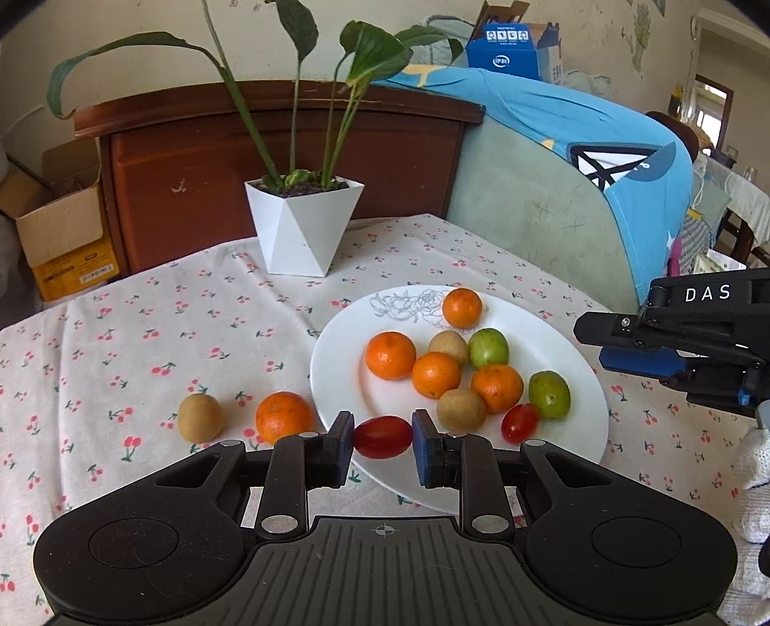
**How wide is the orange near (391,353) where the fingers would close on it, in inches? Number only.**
1.2

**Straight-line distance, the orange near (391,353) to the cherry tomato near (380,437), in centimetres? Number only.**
8.6

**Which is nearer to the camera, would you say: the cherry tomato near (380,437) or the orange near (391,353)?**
cherry tomato

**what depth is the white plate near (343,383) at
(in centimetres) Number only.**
21.1

